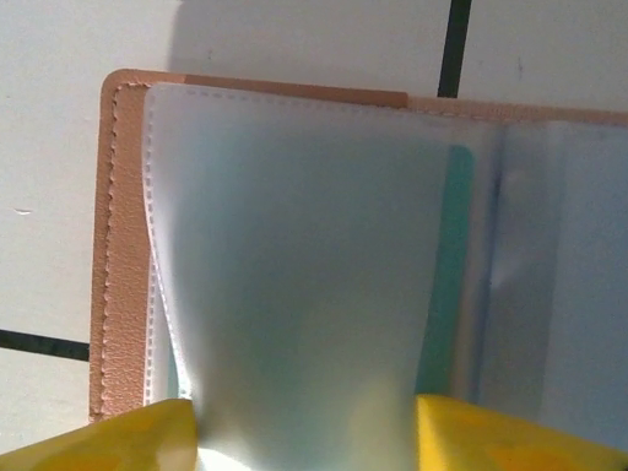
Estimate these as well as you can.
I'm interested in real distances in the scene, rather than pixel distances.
A straight line from the point at 302,409 to the point at 443,177 would be 5.0 cm long.
The range from the camera to the point at 302,409 is 9.0 cm.
The point at 174,140 lies at roughly 8.9 cm from the camera.
In this image, the depth of the point at 160,16 is roughly 9.9 cm.
Judging by eye, the point at 179,122 is 8.9 cm from the camera.
The point at 160,16 and the point at 117,269 are 5.3 cm apart.
